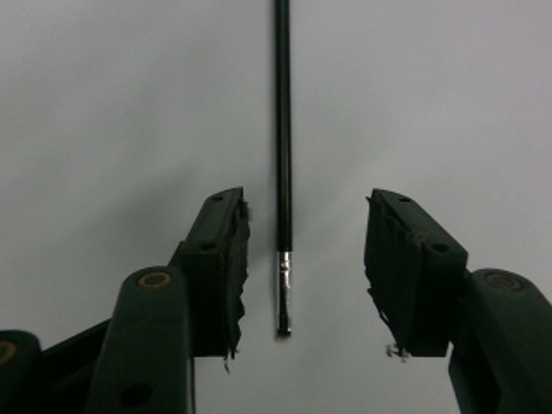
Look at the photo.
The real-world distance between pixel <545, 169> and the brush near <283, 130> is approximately 10.8cm.
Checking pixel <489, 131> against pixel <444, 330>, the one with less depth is pixel <444, 330>.
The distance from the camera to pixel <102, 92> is 13.7cm.
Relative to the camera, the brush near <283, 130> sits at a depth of 14.2cm.
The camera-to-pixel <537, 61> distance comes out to 14.9cm.
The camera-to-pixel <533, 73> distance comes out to 14.9cm.
